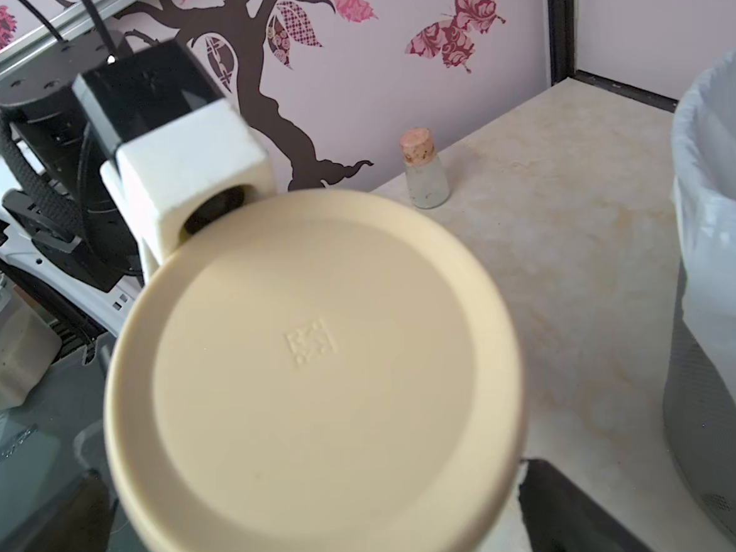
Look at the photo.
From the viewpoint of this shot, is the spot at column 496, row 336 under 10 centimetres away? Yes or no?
yes

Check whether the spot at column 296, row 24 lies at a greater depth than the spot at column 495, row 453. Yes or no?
yes

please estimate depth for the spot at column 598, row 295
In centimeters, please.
52.1 centimetres, roughly.

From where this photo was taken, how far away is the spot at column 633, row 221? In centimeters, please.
I'd estimate 57.3 centimetres.

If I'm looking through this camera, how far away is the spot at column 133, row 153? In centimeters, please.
Looks like 8.9 centimetres.

